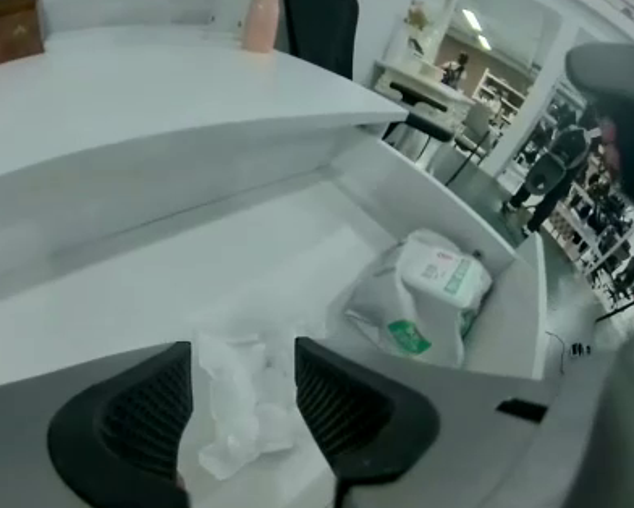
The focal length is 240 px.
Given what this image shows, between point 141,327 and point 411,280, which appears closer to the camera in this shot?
point 141,327

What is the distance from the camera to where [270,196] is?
0.937 feet

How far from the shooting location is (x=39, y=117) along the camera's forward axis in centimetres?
7.1

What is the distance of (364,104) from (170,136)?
23.1cm

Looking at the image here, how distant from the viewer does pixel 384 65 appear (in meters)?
1.123

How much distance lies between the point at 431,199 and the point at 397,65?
1.277 metres

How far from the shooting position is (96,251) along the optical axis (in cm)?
15.4

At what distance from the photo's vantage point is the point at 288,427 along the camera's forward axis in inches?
5.64

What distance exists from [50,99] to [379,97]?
0.378 meters

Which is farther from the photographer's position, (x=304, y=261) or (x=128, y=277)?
(x=304, y=261)

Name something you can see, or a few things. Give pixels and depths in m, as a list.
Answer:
- crumpled tissue (233,421): 0.130 m
- wipes pack (427,296): 0.201 m

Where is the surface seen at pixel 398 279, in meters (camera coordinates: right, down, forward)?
(0.068, 0.021, 0.208)

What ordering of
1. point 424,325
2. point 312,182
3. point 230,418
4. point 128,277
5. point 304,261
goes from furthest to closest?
1. point 312,182
2. point 304,261
3. point 424,325
4. point 128,277
5. point 230,418

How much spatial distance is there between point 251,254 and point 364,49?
4.203 feet

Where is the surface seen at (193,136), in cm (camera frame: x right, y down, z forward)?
(-6.6, -6.6, 11.4)

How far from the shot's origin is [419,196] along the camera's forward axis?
12.65 inches

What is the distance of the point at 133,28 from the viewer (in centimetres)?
28.6

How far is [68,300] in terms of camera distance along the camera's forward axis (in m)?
0.123
